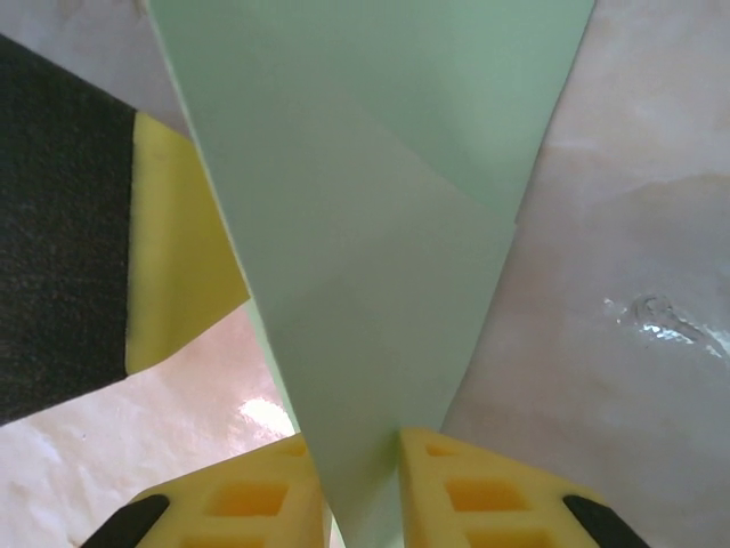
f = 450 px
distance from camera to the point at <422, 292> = 3.9 inches.
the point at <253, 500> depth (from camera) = 2.8 inches.
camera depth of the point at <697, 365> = 3.7 inches.
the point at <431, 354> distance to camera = 4.1 inches.
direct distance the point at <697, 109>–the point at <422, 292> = 2.7 inches.
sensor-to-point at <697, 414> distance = 3.7 inches.
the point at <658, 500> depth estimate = 3.8 inches.
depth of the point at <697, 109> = 3.6 inches.
